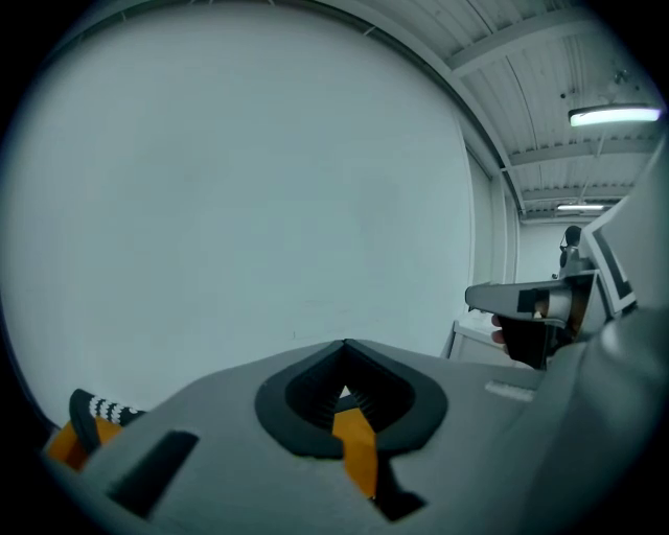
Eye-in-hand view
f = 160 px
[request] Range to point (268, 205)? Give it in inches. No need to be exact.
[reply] 15 in
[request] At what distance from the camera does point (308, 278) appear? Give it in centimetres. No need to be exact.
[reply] 43 cm
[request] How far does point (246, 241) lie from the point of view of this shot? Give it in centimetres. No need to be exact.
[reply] 36 cm
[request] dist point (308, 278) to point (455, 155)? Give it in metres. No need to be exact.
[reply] 1.24 m
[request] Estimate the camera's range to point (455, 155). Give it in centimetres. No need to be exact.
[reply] 80 cm
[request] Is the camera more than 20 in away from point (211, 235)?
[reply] No
